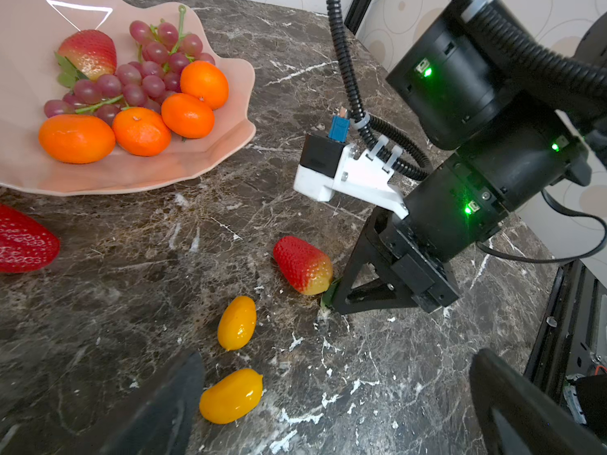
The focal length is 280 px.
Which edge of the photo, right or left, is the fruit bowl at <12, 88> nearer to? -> left
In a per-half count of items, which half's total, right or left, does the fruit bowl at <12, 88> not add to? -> right
